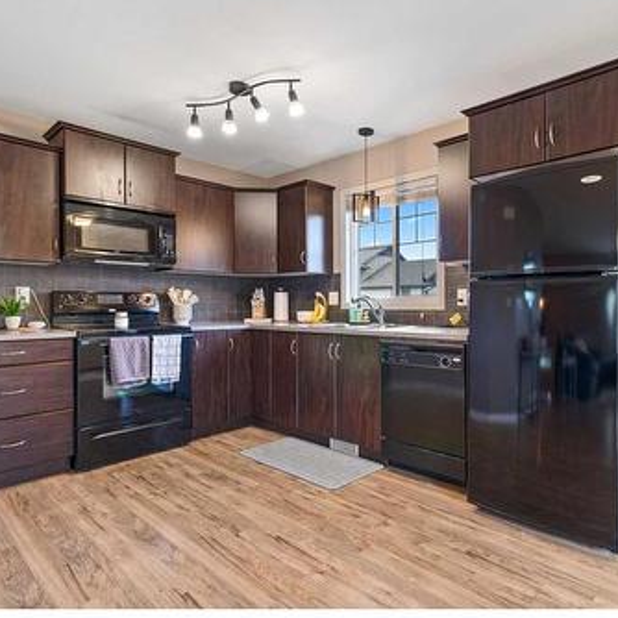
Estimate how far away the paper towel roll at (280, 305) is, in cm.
435.2
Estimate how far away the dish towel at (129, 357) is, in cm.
304.9
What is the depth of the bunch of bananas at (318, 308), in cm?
407.4
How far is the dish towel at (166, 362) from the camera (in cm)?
322.9
